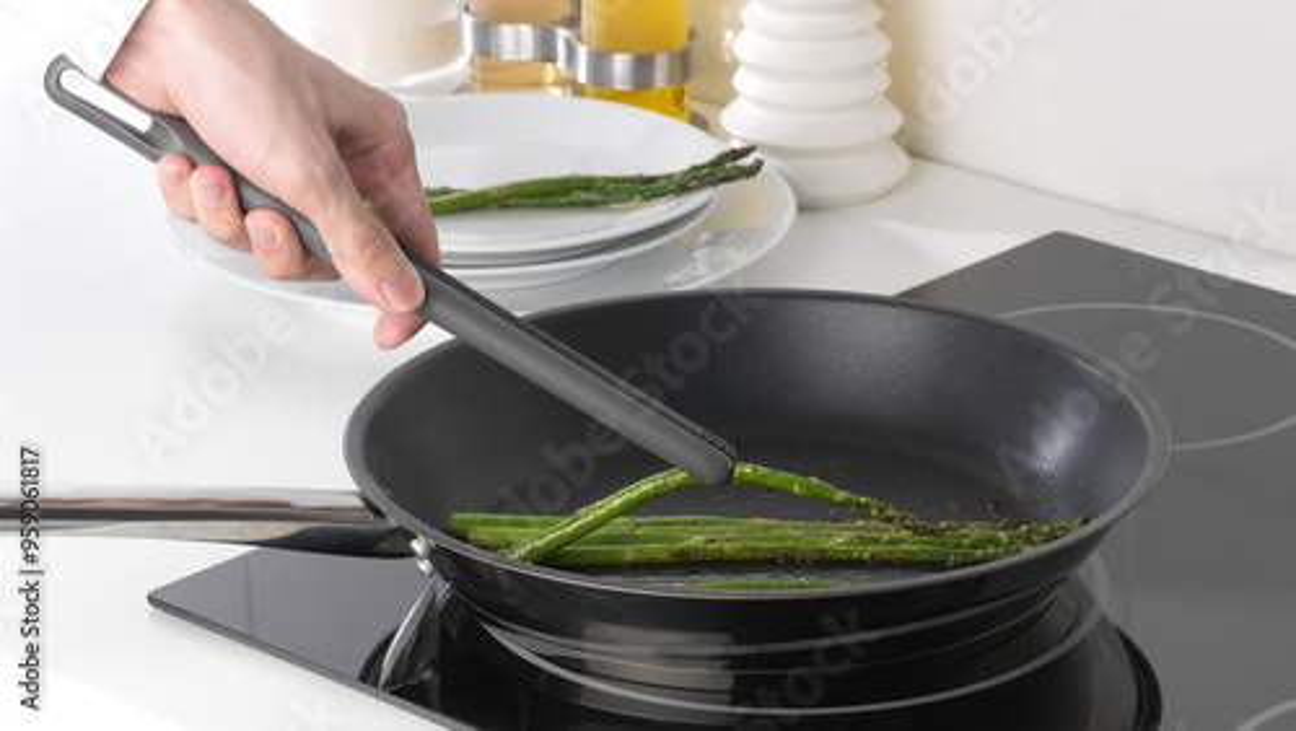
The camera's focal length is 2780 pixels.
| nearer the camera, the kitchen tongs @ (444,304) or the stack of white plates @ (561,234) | the kitchen tongs |
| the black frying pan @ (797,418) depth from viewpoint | 105 centimeters |
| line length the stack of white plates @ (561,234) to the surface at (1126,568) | 31 centimeters |
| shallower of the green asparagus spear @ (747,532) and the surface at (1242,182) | the green asparagus spear @ (747,532) |
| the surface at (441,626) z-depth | 92 centimeters |
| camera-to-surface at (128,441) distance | 106 centimeters |
